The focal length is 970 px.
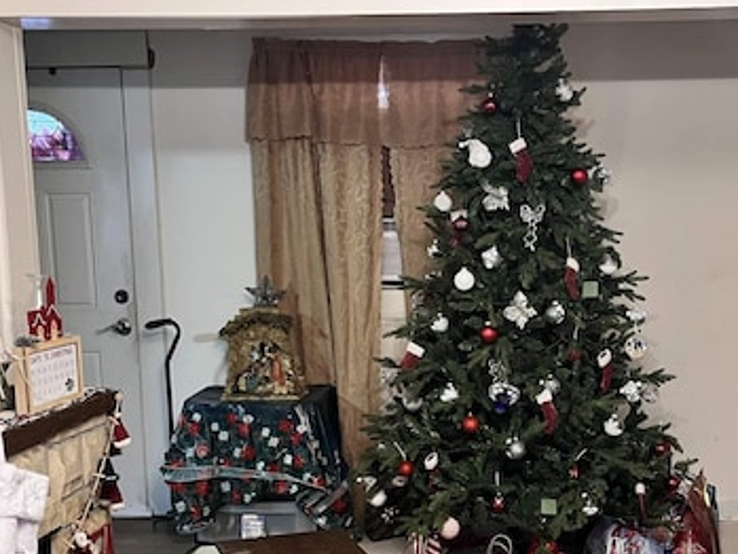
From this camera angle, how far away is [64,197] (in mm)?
4964

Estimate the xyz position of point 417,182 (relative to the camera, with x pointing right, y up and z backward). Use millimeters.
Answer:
(234, 437, -4618)

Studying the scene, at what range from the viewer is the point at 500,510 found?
3.57 meters

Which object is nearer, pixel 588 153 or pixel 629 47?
pixel 588 153

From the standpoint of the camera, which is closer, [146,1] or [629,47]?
[146,1]

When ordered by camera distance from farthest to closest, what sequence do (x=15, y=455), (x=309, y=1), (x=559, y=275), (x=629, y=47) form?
(x=629, y=47)
(x=559, y=275)
(x=309, y=1)
(x=15, y=455)

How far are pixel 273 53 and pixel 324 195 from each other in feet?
2.24

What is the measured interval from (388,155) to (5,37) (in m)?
1.83

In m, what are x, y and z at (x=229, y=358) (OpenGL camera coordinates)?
(-0.65, -0.39, -4.66)

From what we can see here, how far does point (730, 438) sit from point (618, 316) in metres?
1.37

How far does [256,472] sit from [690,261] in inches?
89.6

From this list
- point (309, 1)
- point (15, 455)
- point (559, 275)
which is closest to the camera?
point (15, 455)

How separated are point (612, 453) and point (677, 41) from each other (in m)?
2.08

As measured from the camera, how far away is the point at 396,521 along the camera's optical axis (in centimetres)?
389

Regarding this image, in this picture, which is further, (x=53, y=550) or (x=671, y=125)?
(x=671, y=125)

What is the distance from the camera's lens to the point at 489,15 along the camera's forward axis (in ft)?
10.4

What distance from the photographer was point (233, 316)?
192 inches

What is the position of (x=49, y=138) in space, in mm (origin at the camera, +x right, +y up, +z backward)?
(-1519, 654, -4989)

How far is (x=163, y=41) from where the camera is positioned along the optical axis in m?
4.89

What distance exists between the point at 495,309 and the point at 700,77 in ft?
5.70

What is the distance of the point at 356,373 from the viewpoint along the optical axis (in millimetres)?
4727

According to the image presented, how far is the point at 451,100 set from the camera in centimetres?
456

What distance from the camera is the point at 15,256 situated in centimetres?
334
